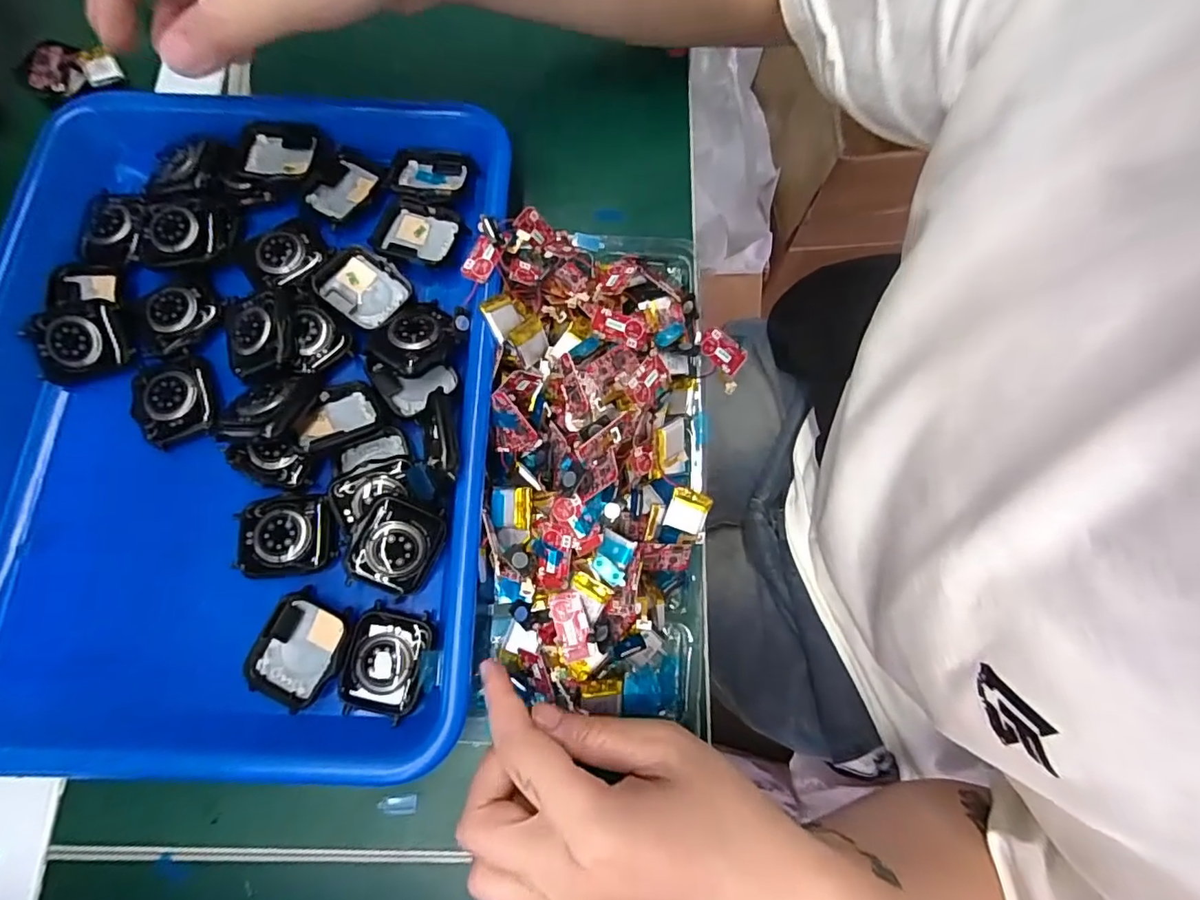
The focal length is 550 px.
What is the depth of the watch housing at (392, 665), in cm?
23.9
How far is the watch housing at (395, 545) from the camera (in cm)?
24.6
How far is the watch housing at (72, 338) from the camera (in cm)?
27.1
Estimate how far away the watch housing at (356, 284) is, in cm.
28.8
